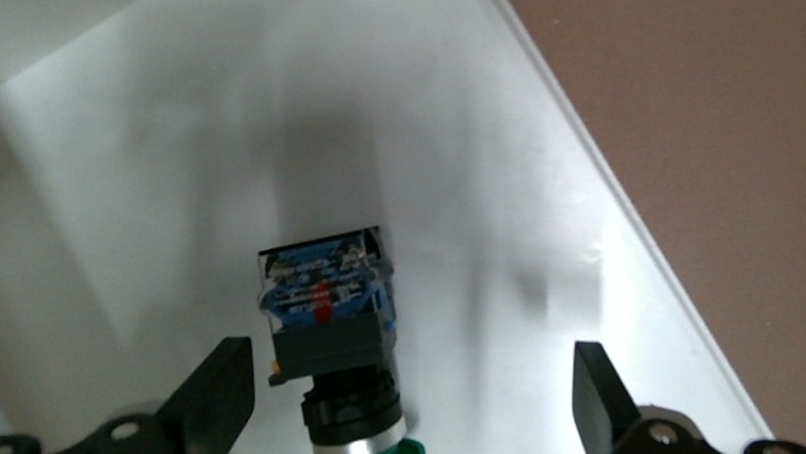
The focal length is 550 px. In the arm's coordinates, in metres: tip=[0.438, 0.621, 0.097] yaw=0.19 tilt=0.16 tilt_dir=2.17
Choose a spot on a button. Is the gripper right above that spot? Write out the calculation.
Button: at (334, 358)
Going straight down, the gripper lands at: (427, 330)
Error right in the image ~ -0.024 m
Error up in the image ~ 0.001 m
Image right, in the arm's axes = (cos(yaw), sin(yaw)) = (cos(0.19), sin(0.19)) = (0.982, 0.189)
Image up, in the arm's axes = (-sin(yaw), cos(yaw)) = (-0.189, 0.982)
Move = error right * image right + error up * image up = -0.024 * (0.982, 0.189) + 0.001 * (-0.189, 0.982) = (-0.024, -0.004) m
Goal = tip + move = (0.438, 0.621) + (-0.024, -0.004) = (0.414, 0.617) m
Length of the move = sqrt((-0.024)**2 + (-0.004)**2) = 0.024 m
Lined up (within 0.02 m)? 0.024 >= 0.02, so no
